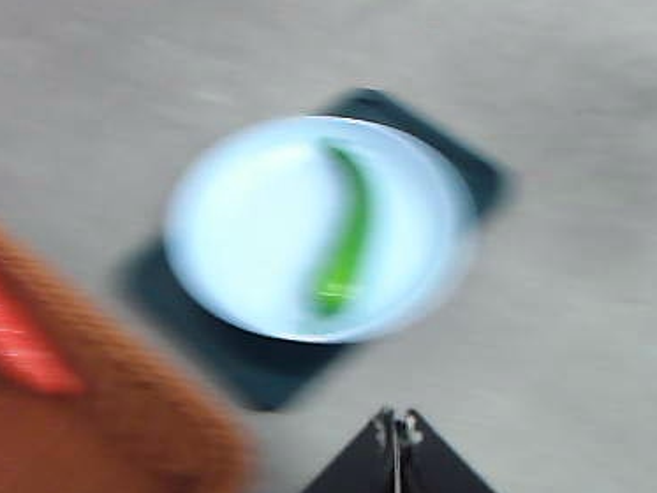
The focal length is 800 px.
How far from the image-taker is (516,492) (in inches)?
18.65

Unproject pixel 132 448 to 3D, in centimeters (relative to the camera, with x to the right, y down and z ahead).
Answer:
(-11.9, 12.3, 49.7)

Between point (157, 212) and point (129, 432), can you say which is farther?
point (157, 212)

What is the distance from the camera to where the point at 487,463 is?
1.593 ft

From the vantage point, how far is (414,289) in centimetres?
56.0

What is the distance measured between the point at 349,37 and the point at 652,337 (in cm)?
38.0

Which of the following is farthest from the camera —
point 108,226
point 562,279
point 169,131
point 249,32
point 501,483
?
point 249,32

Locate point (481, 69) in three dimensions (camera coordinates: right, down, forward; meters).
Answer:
(0.134, -0.155, 0.697)

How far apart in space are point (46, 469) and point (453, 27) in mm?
499

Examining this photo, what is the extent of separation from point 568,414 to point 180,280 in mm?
284

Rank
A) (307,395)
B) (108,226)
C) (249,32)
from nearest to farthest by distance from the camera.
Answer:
1. (307,395)
2. (108,226)
3. (249,32)

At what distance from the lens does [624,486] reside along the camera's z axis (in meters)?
0.47

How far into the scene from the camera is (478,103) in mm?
674

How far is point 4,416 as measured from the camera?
1.689ft

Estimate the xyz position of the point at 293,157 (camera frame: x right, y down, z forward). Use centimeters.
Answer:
(-2.8, -7.1, 64.3)

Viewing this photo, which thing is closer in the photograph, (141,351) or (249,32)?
(141,351)

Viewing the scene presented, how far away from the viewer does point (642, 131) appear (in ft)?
2.11

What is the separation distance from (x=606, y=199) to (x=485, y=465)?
0.24 m

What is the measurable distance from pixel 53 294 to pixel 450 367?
0.26 metres

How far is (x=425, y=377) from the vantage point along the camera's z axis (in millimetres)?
524

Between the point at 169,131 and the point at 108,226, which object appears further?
the point at 169,131

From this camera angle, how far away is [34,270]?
516 millimetres

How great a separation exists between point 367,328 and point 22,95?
377 millimetres
